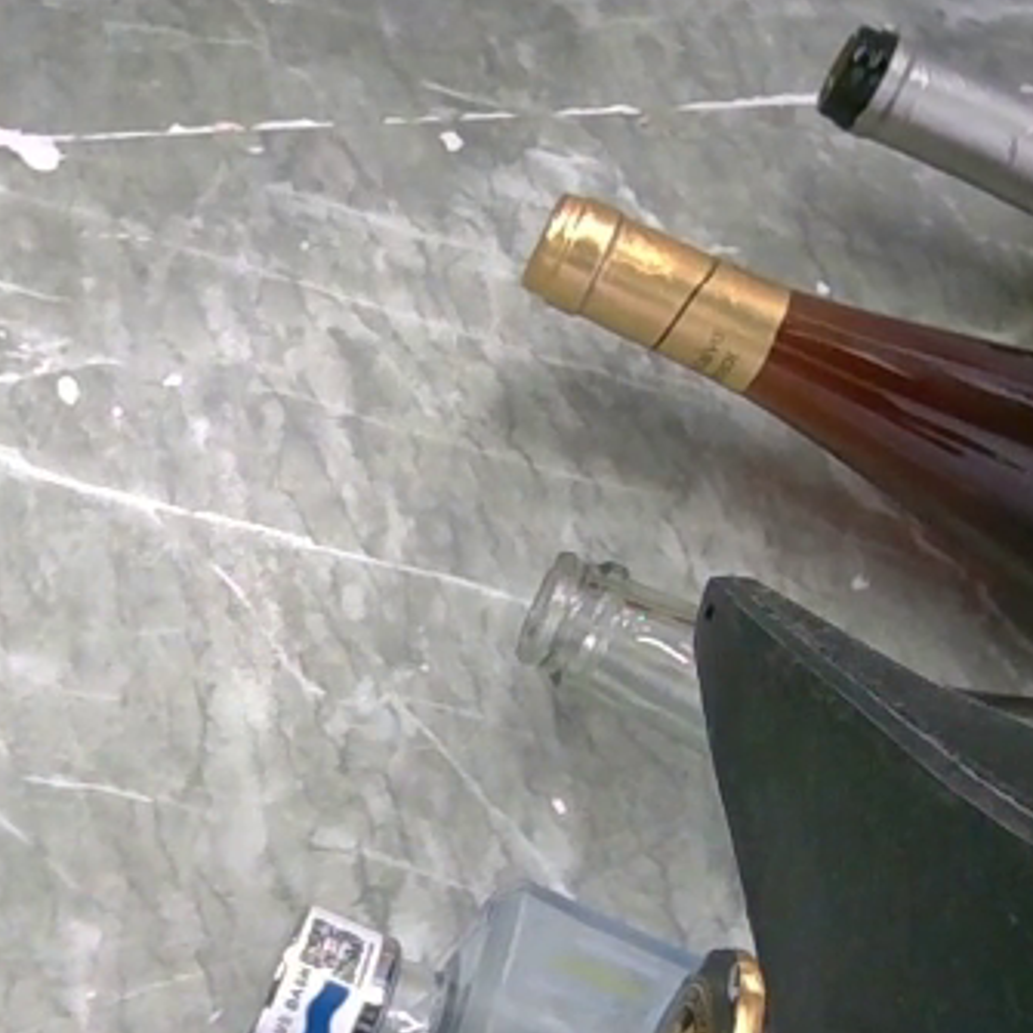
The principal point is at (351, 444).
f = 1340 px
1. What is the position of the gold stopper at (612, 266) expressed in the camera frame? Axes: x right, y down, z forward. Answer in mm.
(65, -44, 332)
